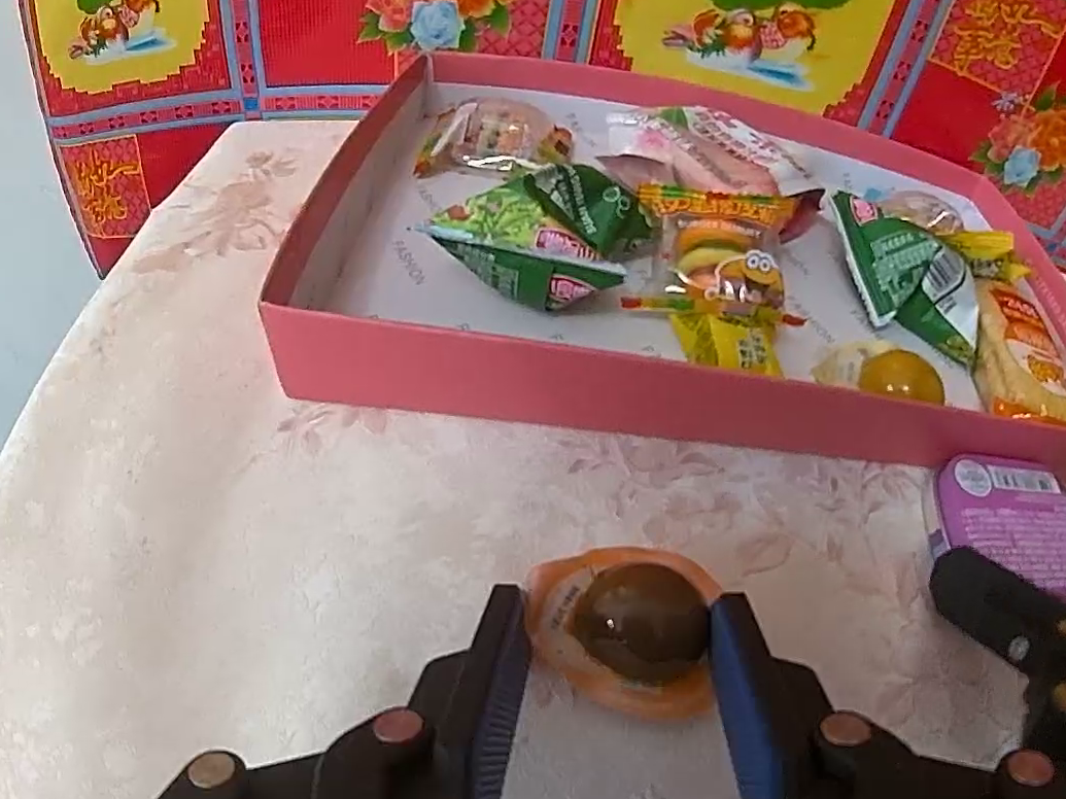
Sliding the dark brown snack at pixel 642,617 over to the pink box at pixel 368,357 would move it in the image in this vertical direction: up.
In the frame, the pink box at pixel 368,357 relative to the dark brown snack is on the left.
